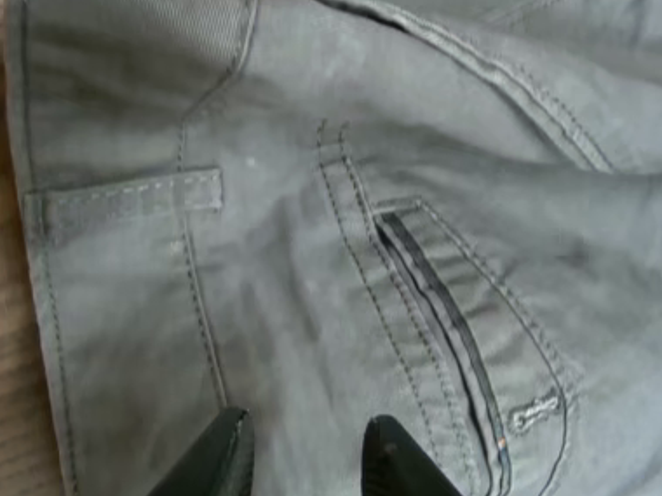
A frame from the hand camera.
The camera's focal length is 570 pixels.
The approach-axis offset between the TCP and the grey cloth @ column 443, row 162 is 107 millimeters.
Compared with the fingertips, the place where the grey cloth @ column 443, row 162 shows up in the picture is higher.
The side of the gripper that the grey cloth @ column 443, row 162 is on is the right.
